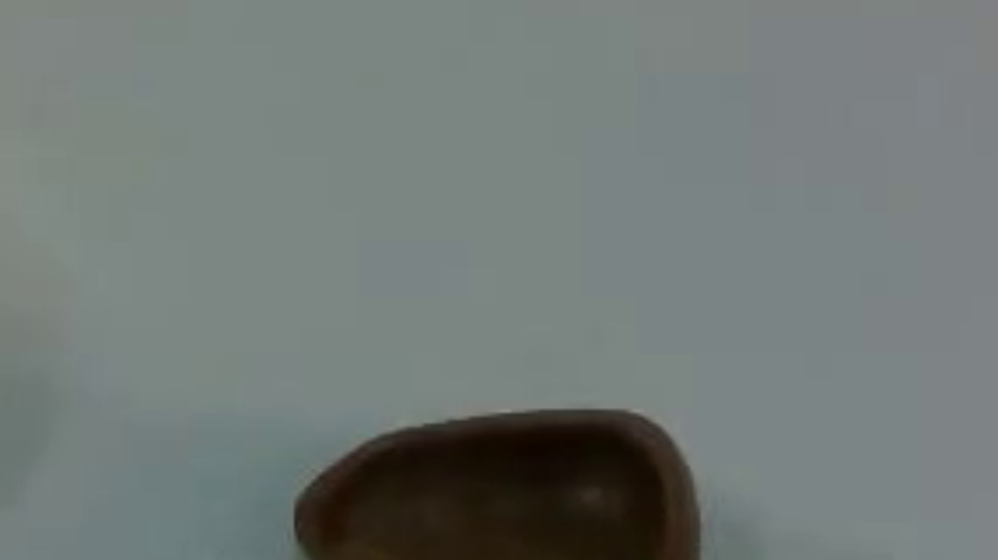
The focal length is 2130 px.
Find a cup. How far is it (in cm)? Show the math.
Pixel: (502, 544)
Opposite edges: (299, 549), (698, 549)
Span in pixels = 698 − 299 = 399 px
Physical span ≈ 9.2 cm
Distance = focal length × physical span ÷ span in pixels = 2130 × 9.2 ÷ 399 = 49.1 cm
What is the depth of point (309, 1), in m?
0.677
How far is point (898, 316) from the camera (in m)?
0.568
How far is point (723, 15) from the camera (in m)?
0.662
